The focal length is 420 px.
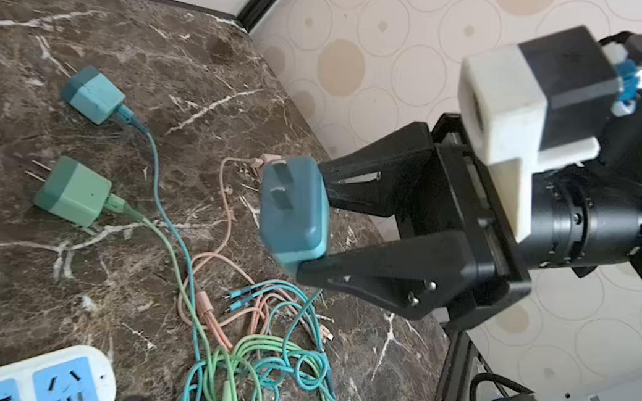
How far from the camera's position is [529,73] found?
0.458 feet

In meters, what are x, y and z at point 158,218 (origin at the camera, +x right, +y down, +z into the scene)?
(-0.167, 0.016, 0.430)

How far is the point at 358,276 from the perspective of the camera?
21.5cm

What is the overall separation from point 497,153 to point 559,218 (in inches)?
3.78

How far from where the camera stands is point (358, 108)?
829mm

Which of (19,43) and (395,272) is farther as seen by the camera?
(19,43)

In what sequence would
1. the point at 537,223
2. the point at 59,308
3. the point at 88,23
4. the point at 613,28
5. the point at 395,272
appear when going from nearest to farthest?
1. the point at 395,272
2. the point at 537,223
3. the point at 59,308
4. the point at 88,23
5. the point at 613,28

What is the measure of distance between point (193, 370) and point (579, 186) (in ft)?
1.039

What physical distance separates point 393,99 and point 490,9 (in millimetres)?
219

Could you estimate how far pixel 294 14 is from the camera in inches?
33.19

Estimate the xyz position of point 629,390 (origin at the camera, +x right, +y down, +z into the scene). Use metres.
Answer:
(0.315, 0.181, 0.425)

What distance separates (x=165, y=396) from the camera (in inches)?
13.61

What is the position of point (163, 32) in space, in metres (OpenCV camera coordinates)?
(-0.231, -0.232, 0.602)

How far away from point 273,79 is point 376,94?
0.203 meters

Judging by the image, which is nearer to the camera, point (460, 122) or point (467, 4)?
point (460, 122)

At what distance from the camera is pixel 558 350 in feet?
2.512

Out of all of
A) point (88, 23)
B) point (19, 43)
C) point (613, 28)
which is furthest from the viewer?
point (613, 28)

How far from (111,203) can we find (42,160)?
0.067m

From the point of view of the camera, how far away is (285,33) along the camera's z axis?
863mm

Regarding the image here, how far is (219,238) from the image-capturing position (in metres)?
0.477

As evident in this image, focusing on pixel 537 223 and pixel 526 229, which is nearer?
pixel 526 229

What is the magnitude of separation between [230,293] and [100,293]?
0.424 ft

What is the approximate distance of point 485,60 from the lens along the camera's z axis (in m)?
0.147
